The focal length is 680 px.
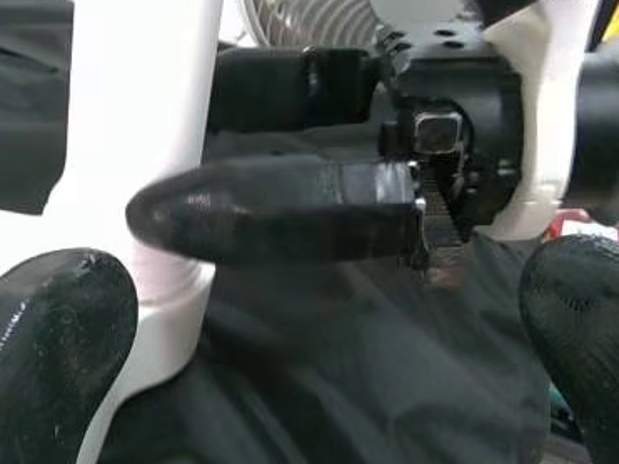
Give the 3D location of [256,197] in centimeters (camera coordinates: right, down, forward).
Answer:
(-1.2, -0.8, 15.0)

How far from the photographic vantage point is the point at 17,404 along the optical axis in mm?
65

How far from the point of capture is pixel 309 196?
0.151 metres

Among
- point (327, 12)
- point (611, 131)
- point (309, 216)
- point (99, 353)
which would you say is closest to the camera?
point (99, 353)

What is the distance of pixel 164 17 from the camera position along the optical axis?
15.2 centimetres

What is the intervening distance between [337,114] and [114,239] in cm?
8.1

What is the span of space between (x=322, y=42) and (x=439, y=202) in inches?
12.98

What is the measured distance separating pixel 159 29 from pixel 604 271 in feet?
0.366

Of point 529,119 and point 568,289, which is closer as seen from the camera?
point 568,289

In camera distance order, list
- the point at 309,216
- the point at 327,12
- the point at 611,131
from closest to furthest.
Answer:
the point at 309,216 < the point at 611,131 < the point at 327,12

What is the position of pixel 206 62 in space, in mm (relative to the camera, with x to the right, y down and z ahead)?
(-25, -41, 162)

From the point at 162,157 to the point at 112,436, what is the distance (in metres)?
0.080

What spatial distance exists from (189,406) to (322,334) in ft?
0.189

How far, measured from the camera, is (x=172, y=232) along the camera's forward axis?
15.7 cm

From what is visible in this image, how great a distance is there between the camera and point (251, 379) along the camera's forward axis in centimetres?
21.4

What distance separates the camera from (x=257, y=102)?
0.213 metres

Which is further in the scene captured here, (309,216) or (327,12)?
(327,12)

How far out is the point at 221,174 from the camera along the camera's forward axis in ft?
0.500

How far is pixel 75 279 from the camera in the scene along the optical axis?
0.271ft

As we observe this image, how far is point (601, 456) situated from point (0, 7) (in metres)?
0.442

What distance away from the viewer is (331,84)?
20.9 centimetres

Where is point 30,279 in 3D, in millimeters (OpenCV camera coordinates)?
(-33, 6, 79)

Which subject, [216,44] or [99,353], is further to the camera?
[216,44]
